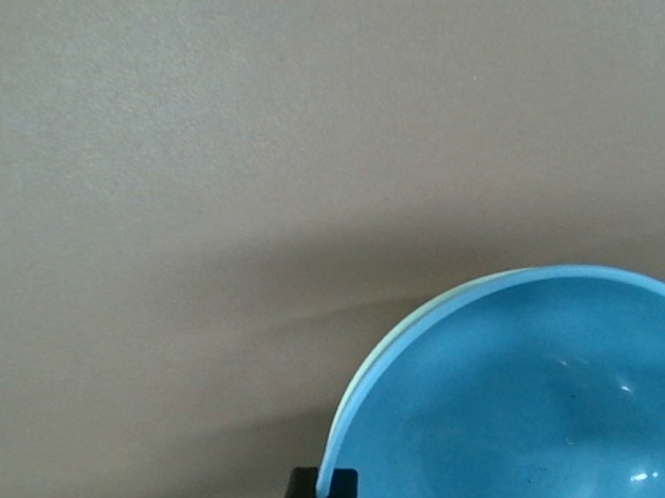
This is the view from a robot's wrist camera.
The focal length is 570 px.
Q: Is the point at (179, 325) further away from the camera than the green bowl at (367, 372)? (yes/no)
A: yes
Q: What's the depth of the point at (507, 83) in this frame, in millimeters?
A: about 209 millimeters
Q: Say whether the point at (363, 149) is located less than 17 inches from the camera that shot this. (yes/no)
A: yes
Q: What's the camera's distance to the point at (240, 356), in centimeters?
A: about 21.6 centimeters
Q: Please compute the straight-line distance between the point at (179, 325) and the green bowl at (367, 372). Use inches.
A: about 3.6 inches
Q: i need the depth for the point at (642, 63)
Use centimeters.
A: about 21.1 centimeters
